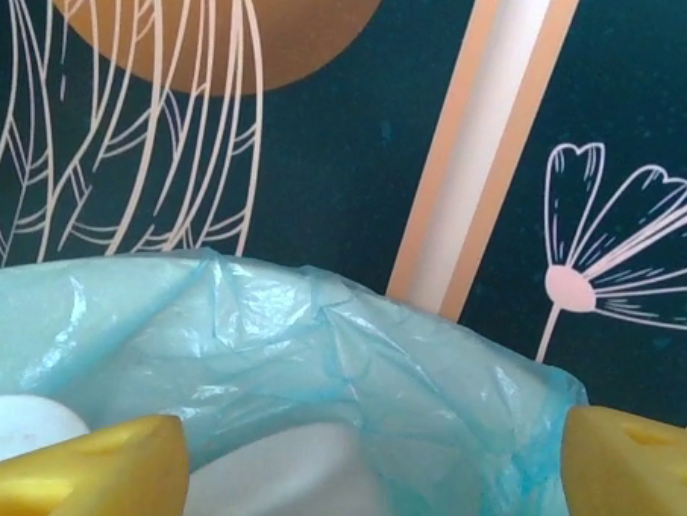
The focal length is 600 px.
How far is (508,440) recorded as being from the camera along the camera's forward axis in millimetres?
191

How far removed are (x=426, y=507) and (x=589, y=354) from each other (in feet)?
0.494

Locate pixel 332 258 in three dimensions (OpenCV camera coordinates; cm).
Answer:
(-0.6, 0.0, 34.6)

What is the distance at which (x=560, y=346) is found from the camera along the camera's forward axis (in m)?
0.317

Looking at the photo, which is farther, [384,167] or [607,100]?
[384,167]

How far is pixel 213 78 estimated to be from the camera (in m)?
0.326

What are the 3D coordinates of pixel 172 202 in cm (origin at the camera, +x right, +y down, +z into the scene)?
(-10.6, -3.5, 37.2)

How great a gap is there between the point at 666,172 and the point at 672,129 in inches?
0.76

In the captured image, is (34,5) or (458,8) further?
(34,5)

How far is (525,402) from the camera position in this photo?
7.46 inches

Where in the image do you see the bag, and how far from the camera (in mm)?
[328,352], 211 mm

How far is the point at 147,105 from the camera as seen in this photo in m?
0.348

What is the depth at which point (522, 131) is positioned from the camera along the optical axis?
0.278 m

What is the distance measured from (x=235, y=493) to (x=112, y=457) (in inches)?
5.27

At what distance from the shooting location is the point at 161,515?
87 millimetres

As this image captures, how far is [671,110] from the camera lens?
251 millimetres

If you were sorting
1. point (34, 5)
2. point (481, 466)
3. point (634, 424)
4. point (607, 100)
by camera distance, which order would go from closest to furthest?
point (634, 424) → point (481, 466) → point (607, 100) → point (34, 5)

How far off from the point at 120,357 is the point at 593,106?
22.0 cm
